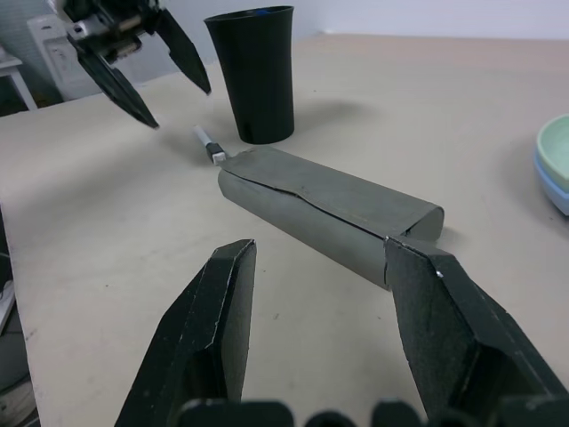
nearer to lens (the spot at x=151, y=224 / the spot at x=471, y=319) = The spot at x=471, y=319
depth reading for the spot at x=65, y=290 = 21.7cm
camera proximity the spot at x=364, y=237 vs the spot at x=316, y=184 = The spot at x=364, y=237
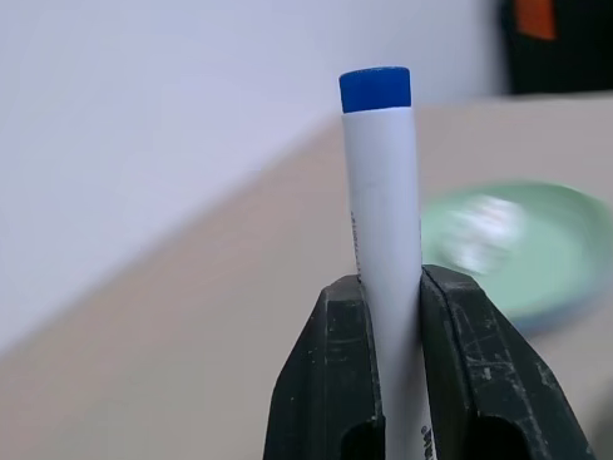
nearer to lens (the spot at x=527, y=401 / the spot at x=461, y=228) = The spot at x=527, y=401
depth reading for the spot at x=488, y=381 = 6.2cm
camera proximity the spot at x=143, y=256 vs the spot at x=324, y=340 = The spot at x=324, y=340
